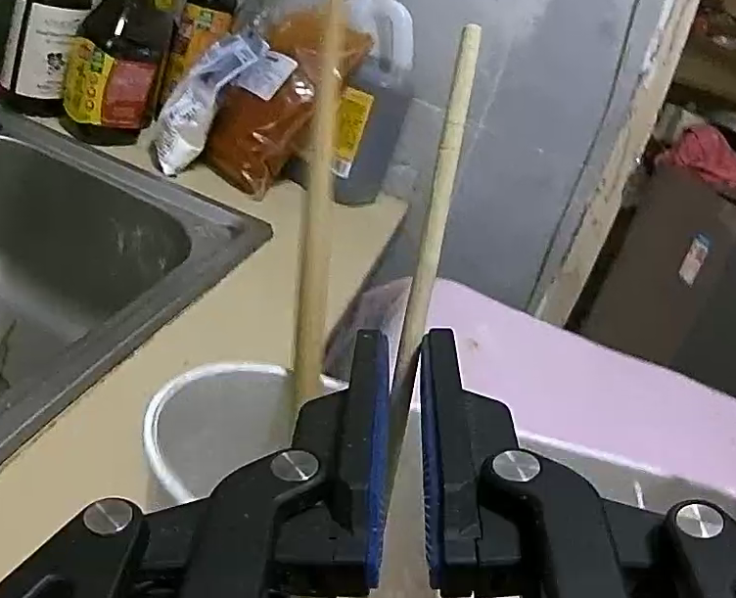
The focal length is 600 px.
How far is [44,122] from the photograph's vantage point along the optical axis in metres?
0.557

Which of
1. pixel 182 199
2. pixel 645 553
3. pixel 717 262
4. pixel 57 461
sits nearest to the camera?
pixel 645 553

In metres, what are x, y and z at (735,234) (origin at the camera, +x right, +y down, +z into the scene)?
(0.700, -0.099, 0.992)

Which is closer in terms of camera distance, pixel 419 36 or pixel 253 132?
pixel 253 132

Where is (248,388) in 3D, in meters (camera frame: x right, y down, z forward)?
(-0.029, 0.022, 0.143)

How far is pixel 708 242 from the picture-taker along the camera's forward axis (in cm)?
108.4

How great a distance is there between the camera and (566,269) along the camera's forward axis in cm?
73.0

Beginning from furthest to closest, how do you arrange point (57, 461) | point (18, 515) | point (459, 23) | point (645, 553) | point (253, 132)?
point (459, 23) > point (253, 132) > point (57, 461) > point (18, 515) > point (645, 553)

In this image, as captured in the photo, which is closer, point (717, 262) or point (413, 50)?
point (413, 50)

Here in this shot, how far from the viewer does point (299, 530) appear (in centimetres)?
7.8

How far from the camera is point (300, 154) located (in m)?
0.627

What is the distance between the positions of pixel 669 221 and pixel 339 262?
1053mm

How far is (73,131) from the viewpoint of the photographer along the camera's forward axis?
1.801 feet

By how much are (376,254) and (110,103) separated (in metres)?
0.300

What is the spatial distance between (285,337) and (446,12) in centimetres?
45.2

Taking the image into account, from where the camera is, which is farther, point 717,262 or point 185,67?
point 717,262

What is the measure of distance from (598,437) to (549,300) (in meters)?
0.389

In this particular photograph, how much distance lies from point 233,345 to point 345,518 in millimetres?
287

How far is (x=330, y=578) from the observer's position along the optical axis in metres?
0.074

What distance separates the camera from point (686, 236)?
1176 mm

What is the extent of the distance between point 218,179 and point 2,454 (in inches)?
16.27

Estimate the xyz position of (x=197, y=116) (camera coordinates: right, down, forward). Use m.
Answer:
(-0.168, -0.172, 0.549)

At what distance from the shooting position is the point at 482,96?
659mm
